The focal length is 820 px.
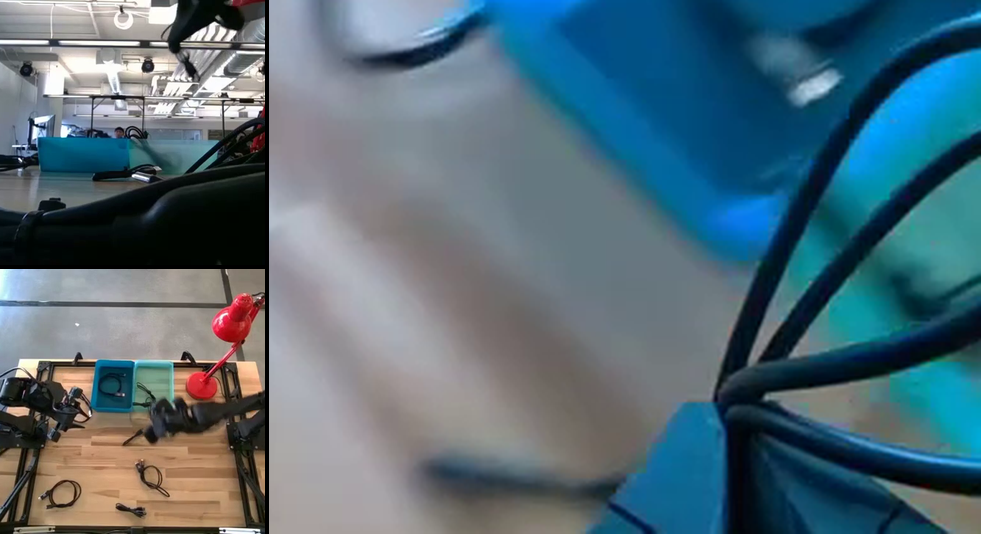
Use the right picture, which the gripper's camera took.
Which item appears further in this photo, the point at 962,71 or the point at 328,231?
the point at 328,231

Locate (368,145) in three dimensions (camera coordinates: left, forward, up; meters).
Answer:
(0.124, 0.407, 0.059)

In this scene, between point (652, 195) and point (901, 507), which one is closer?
point (901, 507)

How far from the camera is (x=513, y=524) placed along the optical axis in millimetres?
323

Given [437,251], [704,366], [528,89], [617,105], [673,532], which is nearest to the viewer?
[673,532]

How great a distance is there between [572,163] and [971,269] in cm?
18.8

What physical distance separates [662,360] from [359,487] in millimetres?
134

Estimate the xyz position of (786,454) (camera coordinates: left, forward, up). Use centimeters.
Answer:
(-1.7, 8.6, -2.0)

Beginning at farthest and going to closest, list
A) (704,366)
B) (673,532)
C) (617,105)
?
1. (704,366)
2. (617,105)
3. (673,532)

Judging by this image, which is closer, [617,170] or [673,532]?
[673,532]

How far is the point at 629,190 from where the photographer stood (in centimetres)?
38.3

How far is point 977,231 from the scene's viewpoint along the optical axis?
357 millimetres

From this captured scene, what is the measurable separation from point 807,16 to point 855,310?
0.16m

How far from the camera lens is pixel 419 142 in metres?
0.41

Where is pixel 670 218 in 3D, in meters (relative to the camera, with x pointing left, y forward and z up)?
(-0.021, 0.369, 0.021)

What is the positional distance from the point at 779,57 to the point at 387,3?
21.4 centimetres

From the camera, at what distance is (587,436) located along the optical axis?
0.34m

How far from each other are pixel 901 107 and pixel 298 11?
31.9 cm

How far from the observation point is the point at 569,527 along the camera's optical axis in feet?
1.05

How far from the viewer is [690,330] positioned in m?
0.35

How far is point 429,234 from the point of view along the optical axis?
38.3 centimetres

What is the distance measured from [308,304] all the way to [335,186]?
2.43 inches

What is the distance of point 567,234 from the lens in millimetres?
377
